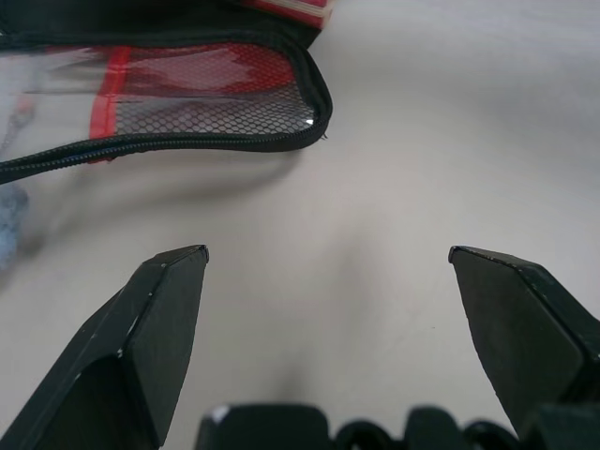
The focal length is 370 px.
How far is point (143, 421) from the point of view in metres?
0.063

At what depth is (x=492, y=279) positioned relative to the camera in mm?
83

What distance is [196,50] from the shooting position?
213mm

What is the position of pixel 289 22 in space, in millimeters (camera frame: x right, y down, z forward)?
(-7, -136, 243)

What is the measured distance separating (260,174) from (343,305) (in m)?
0.082

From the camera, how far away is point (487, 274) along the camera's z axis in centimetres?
8.5

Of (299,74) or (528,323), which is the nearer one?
(528,323)

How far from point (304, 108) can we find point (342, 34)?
0.100m

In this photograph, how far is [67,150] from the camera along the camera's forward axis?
0.140 meters

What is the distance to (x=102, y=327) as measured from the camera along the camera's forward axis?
0.202 feet

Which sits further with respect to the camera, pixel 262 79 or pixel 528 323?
pixel 262 79

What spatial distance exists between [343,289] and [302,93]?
10.7 centimetres

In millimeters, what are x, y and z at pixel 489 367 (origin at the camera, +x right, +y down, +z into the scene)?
(43, 32, 83)

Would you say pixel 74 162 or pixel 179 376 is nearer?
pixel 179 376

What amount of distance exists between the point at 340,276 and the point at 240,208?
6.0 cm

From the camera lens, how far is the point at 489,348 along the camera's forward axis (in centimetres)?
8.3

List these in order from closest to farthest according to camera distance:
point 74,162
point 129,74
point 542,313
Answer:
point 542,313 → point 74,162 → point 129,74

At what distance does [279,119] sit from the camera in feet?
0.588

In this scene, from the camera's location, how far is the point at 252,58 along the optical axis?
212mm

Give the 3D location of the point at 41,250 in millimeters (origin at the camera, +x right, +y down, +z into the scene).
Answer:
(-122, 12, 173)

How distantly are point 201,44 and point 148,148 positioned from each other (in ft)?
0.323

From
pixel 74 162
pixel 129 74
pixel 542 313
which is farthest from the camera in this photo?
pixel 129 74

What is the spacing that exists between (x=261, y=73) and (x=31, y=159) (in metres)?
0.122
